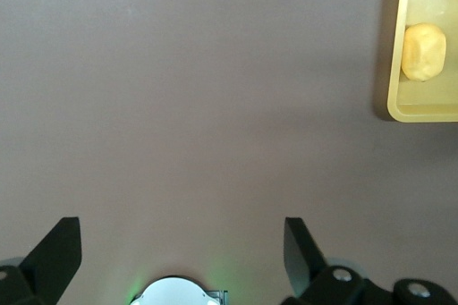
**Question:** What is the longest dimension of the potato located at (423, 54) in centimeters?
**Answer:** 9.1 cm.

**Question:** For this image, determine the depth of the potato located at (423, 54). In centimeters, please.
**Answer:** 54.7 cm.

